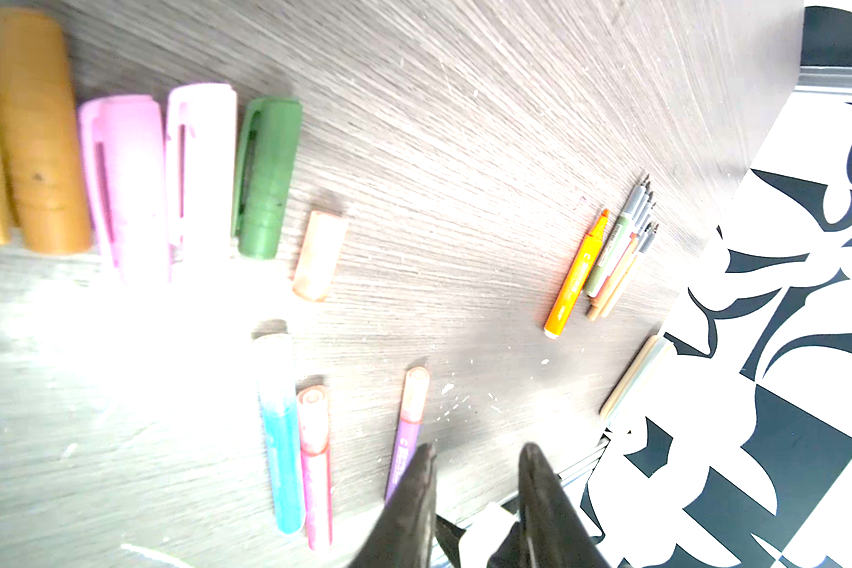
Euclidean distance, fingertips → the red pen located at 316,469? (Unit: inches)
Approximately 5.8 in
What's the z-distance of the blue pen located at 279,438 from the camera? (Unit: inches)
Approximately 6.6 in
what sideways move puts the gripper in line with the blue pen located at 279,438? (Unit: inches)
Left by 3.9 in
